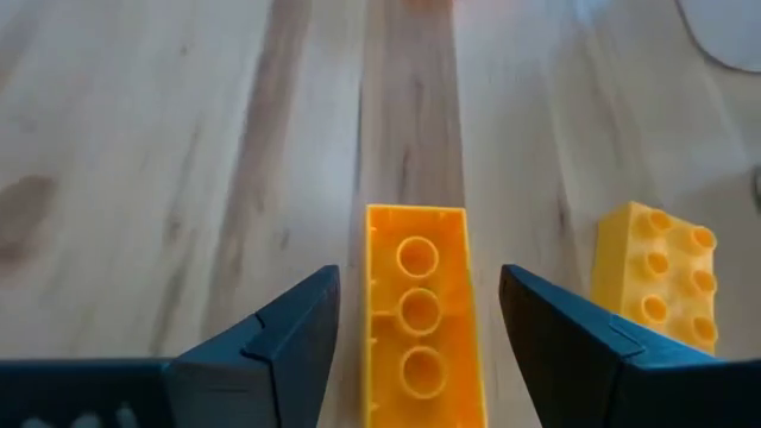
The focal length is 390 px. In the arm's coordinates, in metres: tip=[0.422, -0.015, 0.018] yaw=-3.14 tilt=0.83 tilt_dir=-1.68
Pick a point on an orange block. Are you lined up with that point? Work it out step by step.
Orange block: at (415, 285)
Where the gripper would land if lowered straight down: (421, 284)
Error right in the picture ≈ -0.002 m
Error up in the picture ≈ 0.001 m
Picture right, in the arm's axes = (cos(yaw), sin(yaw)) = (cos(-3.14), sin(-3.14)) = (-1.000, -0.002)
Picture up, in the arm's axes = (-sin(yaw), cos(yaw)) = (0.002, -1.000)
Move = error right × picture right + error up × picture up = -0.002 × (-1.000, -0.002) + 0.001 × (0.002, -1.000) = (0.002, -0.001) m
Target = tip + move = (0.422, -0.015) + (0.002, -0.001) = (0.424, -0.016) m
Length of the move = √(0.002² + (-0.001)²) = 0.002 m
Lined up (within 0.02 m)? 0.002 < 0.02, so yes
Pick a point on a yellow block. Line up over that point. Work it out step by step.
Yellow block: at (654, 274)
Where the gripper would land if lowered straight down: (421, 284)
Error right in the picture ≈ 0.076 m
Error up in the picture ≈ 0.007 m
Picture right, in the arm's axes = (cos(yaw), sin(yaw)) = (cos(-3.14), sin(-3.14)) = (-1.000, -0.002)
Picture up, in the arm's axes = (-sin(yaw), cos(yaw)) = (0.002, -1.000)
Move = error right × picture right + error up × picture up = 0.076 × (-1.000, -0.002) + 0.007 × (0.002, -1.000) = (-0.076, -0.007) m
Target = tip + move = (0.422, -0.015) + (-0.076, -0.007) = (0.346, -0.022) m
Length of the move = √((-0.076)² + (-0.007)²) = 0.076 m
Lined up to begin with (within 0.02 m)? 0.076 ≥ 0.02, so no
